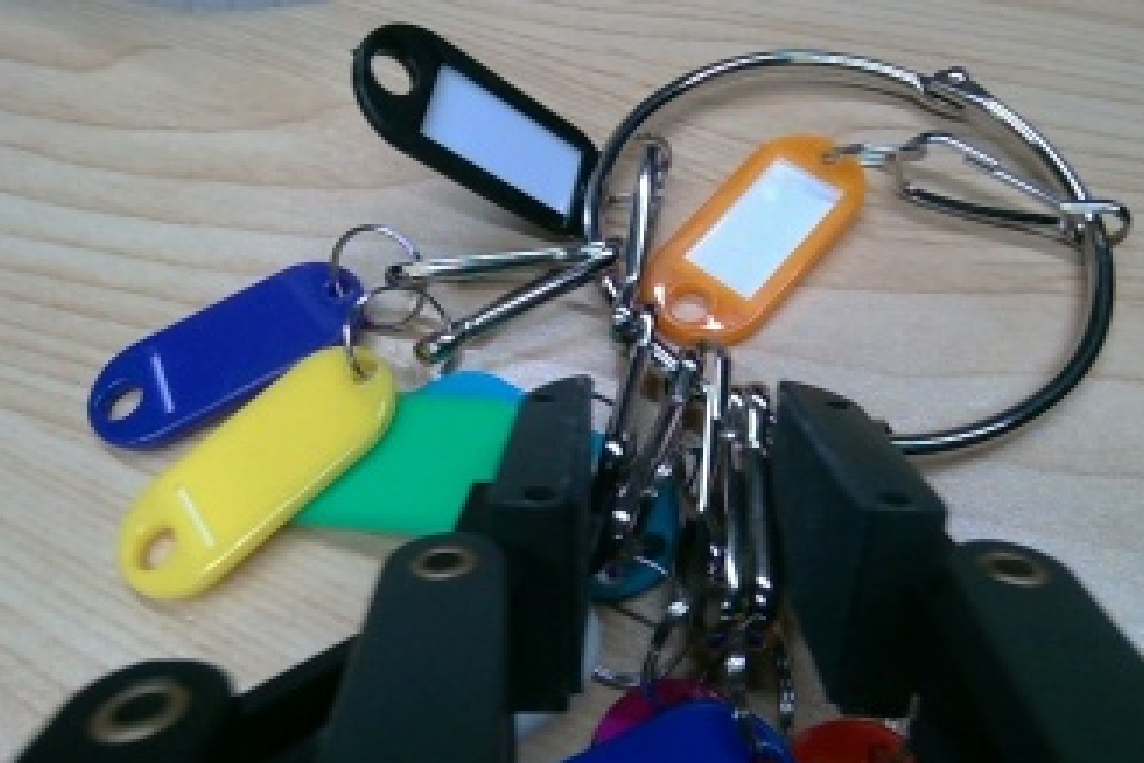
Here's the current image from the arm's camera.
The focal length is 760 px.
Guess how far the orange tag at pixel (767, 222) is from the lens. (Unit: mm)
132
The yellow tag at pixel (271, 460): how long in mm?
47
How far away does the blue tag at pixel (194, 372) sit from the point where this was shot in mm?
123
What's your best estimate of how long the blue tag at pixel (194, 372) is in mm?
47
